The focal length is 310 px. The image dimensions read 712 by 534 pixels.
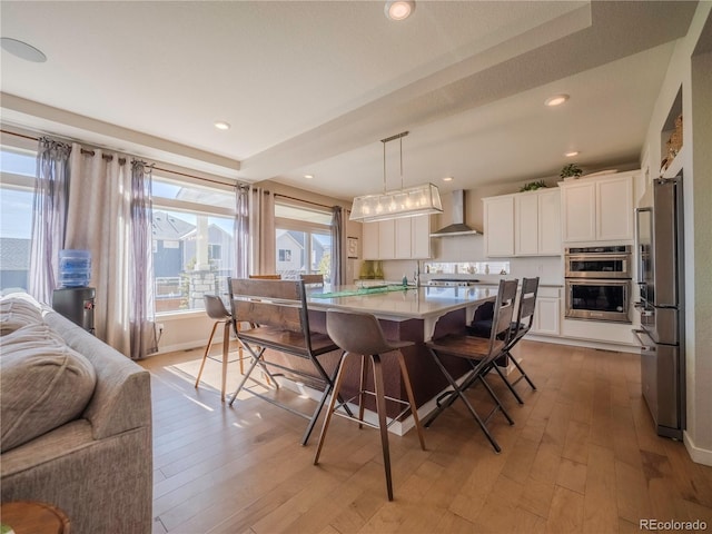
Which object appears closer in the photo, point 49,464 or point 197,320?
point 49,464

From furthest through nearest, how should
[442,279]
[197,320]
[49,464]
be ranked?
[442,279], [197,320], [49,464]

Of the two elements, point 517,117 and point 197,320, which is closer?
point 517,117

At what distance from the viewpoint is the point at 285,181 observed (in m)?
5.18

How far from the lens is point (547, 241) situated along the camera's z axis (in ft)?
15.0

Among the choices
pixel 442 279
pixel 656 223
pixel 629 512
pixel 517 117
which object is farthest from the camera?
pixel 442 279

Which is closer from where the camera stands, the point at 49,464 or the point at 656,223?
the point at 49,464

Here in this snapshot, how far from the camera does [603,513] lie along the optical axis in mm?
1356

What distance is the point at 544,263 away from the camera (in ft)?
16.0

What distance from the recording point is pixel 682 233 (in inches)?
72.5

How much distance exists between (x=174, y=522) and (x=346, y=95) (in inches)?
116

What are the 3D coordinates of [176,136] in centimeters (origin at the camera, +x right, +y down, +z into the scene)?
(-201, -146, 344)

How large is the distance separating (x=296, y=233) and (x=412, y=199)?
2.93 m

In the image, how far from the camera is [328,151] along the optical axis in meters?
3.33

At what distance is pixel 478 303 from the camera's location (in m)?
2.26

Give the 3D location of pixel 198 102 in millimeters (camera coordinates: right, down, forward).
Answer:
(-1404, -1463, 2744)

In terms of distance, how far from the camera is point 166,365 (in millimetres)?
3439

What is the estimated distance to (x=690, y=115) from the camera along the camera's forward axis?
1.70 m

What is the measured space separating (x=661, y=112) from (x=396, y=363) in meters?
2.89

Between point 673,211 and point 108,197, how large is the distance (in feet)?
16.2

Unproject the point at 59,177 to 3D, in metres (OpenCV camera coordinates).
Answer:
(-3.00, -0.90, 3.11)

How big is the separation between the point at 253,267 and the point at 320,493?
3.66 meters

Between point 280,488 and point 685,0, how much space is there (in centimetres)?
308
